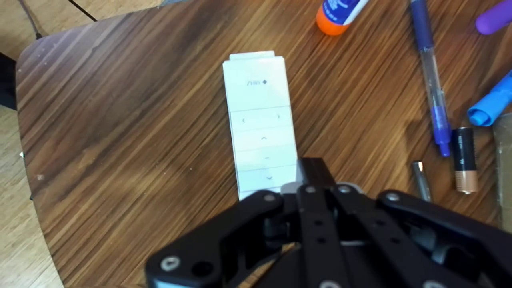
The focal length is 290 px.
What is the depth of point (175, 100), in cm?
21.4
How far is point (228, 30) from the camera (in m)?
0.223
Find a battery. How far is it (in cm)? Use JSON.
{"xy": [465, 160], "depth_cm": 21.6}
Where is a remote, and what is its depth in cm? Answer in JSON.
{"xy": [262, 131], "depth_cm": 20.2}
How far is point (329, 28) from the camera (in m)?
0.220
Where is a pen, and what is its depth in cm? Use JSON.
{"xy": [432, 75], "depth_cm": 22.6}
